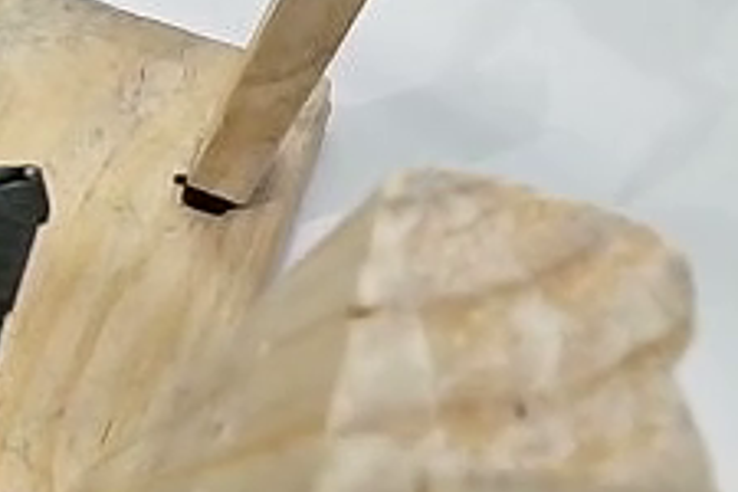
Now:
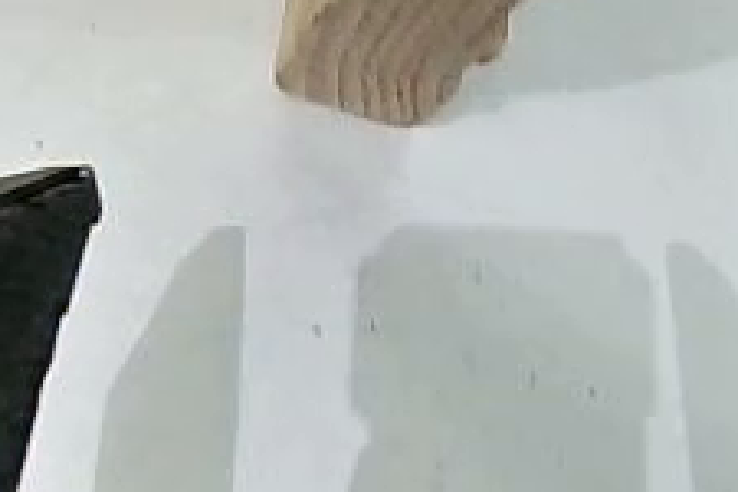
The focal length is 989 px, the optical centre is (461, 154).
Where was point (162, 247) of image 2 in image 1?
out of view
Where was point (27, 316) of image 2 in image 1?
on the gripper
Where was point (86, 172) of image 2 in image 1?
on the gripper
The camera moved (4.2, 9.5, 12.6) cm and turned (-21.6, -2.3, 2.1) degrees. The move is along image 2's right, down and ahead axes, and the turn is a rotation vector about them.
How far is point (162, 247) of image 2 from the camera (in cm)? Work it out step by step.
Same point in image 1: out of view, so can't triangulate
Depth ≈ 14.3 cm
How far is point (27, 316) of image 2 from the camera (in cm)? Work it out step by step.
Same point in image 1: it moves with the camera, so can't triangulate
Depth ≈ 8.8 cm
